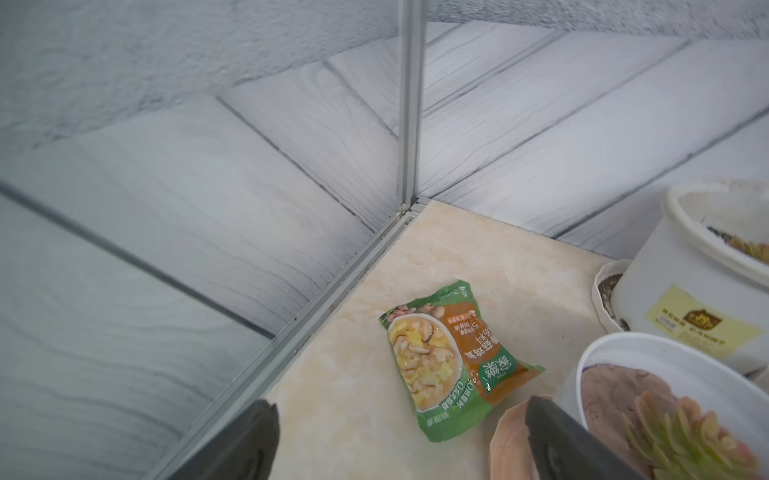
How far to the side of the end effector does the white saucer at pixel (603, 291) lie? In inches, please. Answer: Right by 11.3 in.
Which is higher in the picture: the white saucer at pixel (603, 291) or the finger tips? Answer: The white saucer at pixel (603, 291).
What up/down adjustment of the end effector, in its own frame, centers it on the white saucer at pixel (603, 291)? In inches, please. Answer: Down by 4.7 in.
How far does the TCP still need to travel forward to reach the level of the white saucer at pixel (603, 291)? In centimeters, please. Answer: 24.4 cm.
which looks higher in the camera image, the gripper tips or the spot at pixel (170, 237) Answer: The spot at pixel (170, 237).
